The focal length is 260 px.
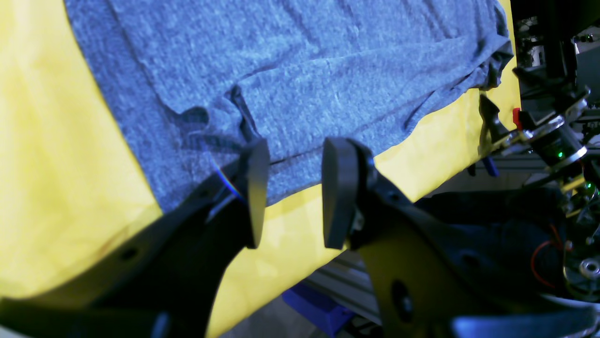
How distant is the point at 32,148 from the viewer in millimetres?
110

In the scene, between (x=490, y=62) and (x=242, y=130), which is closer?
(x=242, y=130)

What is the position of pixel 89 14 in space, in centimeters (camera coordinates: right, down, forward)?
(-10.4, -7.6, 12.2)

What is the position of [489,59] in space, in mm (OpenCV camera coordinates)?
(306, -186, 418)

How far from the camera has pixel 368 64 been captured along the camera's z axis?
0.24m

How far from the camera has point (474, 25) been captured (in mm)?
404

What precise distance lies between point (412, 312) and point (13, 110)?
17.1cm

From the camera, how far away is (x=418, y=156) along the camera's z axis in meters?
0.31

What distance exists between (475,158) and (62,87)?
49.6 centimetres

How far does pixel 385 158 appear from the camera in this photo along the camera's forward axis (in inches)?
10.52

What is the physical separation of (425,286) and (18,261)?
0.524ft

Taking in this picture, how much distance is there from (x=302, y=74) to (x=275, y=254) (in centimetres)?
13.7

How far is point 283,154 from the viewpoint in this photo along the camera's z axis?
0.18 metres

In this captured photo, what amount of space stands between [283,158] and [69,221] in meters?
0.12

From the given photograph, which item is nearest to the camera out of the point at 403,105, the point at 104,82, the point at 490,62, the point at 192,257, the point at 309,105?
the point at 192,257

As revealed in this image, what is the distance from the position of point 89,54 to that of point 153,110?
0.117ft

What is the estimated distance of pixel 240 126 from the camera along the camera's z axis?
166 millimetres

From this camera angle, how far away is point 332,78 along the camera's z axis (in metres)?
0.21

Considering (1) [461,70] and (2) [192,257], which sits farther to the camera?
(1) [461,70]

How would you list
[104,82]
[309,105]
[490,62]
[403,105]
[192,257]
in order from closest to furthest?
[192,257] < [104,82] < [309,105] < [403,105] < [490,62]

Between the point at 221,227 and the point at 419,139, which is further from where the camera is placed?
the point at 419,139

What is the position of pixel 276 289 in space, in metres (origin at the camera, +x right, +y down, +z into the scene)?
(-0.021, 0.087, 0.188)

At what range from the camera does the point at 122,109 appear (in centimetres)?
12.9
